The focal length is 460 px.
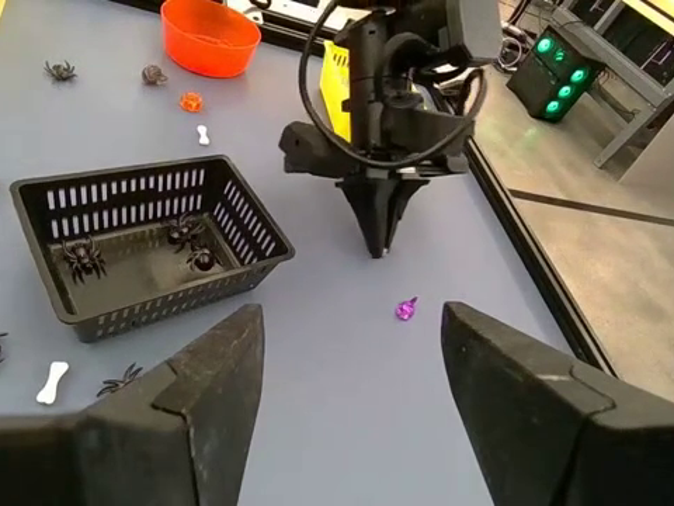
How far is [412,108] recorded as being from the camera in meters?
0.382

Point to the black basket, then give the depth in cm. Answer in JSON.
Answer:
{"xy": [150, 239], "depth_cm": 34.7}

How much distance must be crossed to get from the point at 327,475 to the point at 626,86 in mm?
3827

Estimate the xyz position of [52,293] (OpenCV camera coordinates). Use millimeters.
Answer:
(-152, 21, 235)

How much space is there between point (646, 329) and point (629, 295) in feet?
0.627

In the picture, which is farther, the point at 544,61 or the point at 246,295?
the point at 544,61

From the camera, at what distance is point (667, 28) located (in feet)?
9.107

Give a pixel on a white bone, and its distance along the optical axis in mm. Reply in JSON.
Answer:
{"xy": [52, 380], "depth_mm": 253}

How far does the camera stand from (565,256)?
2215mm

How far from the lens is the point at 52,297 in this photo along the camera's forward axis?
23.3cm

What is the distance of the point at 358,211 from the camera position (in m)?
0.424

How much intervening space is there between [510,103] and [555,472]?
3684 mm

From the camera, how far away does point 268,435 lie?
0.288 meters

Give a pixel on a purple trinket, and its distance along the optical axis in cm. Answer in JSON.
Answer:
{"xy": [406, 308], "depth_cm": 40.0}

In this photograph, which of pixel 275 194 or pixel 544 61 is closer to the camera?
pixel 275 194

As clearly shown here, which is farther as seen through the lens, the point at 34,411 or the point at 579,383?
the point at 34,411

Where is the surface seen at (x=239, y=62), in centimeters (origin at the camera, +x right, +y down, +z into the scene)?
(-11.7, -22.6, 53.9)

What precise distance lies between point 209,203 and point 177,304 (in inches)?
4.32

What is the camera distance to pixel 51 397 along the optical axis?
24.8 centimetres

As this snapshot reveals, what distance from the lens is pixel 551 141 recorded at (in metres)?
3.151
